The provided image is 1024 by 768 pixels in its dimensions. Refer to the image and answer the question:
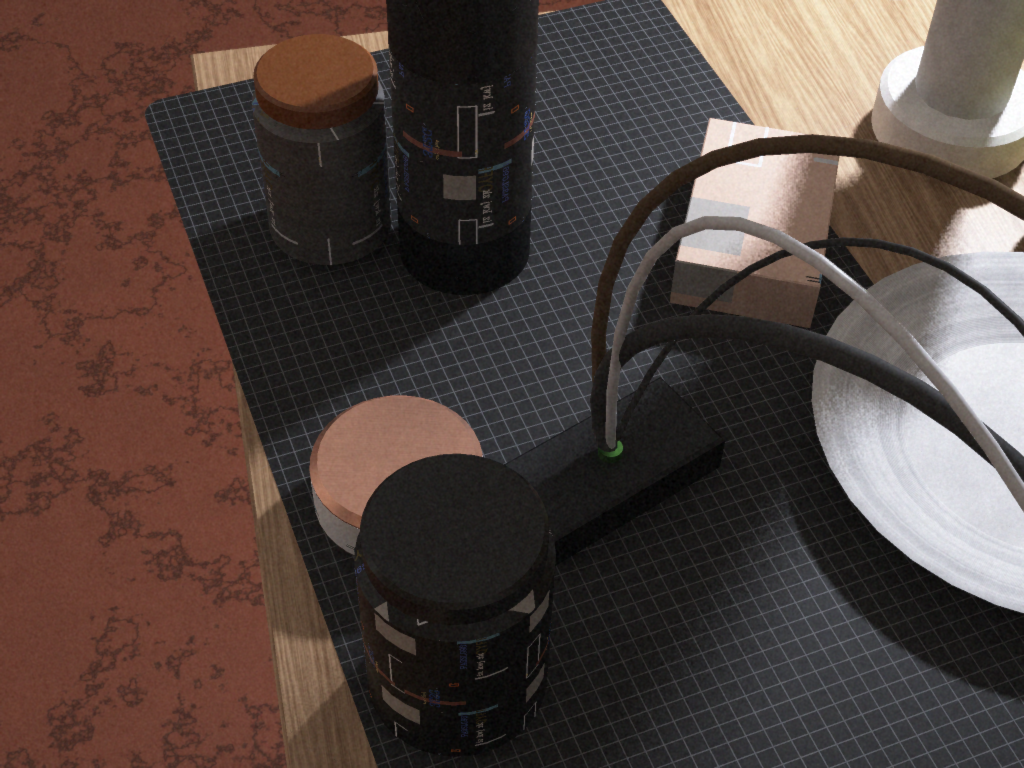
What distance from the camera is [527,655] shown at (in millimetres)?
629

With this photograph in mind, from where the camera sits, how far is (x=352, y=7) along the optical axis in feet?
7.735

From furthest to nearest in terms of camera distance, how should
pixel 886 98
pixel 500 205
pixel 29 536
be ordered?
1. pixel 29 536
2. pixel 886 98
3. pixel 500 205

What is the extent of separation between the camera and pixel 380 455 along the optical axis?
741 millimetres

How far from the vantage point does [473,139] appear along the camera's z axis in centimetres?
77.3

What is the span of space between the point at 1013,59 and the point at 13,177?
1.558 metres

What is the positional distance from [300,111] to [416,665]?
0.315 metres

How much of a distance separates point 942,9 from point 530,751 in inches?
19.51

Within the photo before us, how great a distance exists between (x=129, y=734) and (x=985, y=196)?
1239 millimetres

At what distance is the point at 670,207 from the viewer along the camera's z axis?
0.910 m

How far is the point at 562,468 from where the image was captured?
0.749 m

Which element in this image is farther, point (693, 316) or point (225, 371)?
point (225, 371)

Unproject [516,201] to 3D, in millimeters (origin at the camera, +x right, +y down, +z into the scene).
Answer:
(2, -99, 824)

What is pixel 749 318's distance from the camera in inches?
24.49

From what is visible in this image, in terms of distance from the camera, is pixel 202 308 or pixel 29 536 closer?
pixel 29 536

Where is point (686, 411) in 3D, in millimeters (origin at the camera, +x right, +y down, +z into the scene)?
(89, 14, 774)

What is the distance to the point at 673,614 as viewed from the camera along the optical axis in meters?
0.726

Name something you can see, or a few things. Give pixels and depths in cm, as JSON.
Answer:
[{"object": "jar", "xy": [322, 148], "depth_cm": 80.0}]
